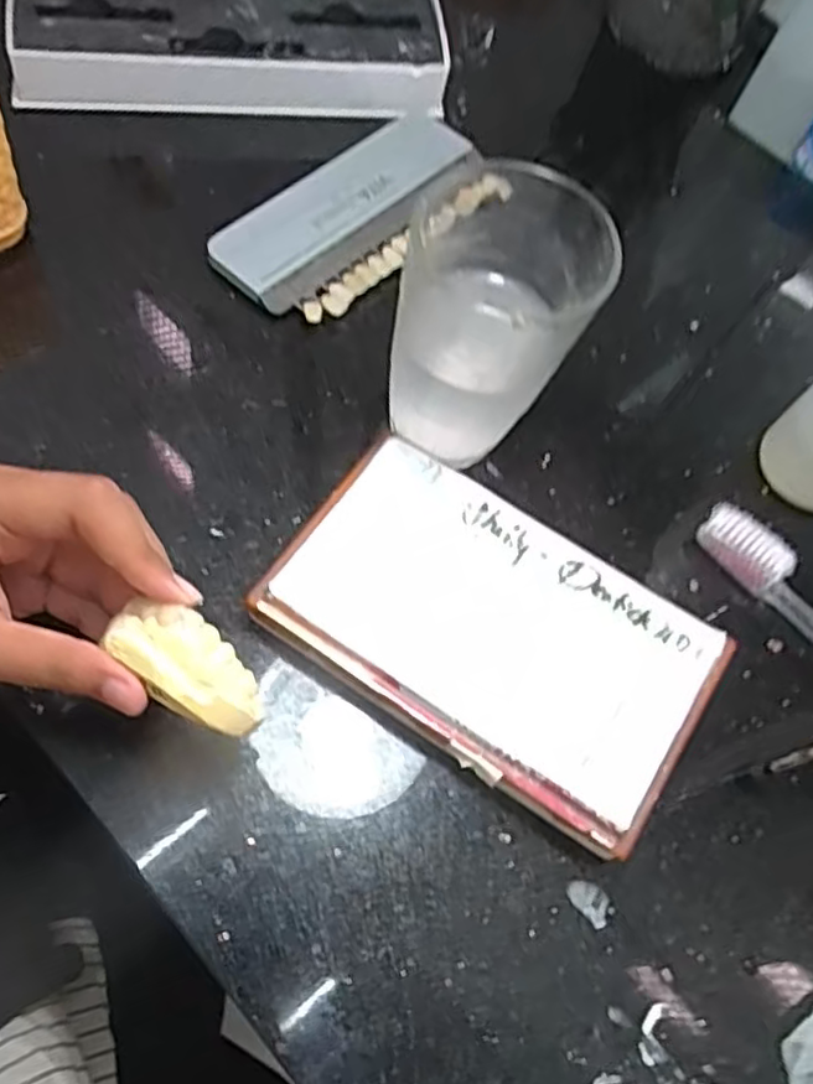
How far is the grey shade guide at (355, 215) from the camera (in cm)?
37.0
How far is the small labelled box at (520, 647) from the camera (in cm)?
28.6
